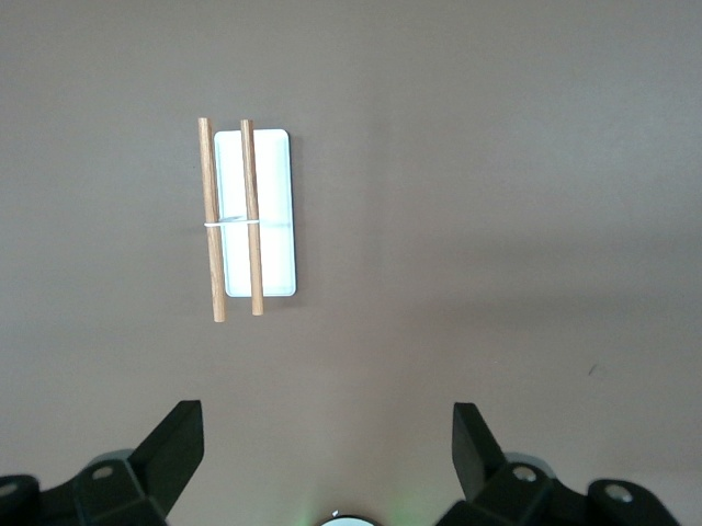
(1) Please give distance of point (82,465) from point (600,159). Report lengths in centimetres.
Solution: 93.8 cm
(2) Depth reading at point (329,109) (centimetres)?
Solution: 59.6 cm
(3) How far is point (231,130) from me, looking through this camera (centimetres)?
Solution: 60.4 cm
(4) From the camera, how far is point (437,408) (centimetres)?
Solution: 66.0 cm
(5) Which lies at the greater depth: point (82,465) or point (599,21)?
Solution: point (82,465)
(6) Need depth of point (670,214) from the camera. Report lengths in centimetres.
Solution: 59.9 cm
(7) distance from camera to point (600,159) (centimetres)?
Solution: 59.1 cm
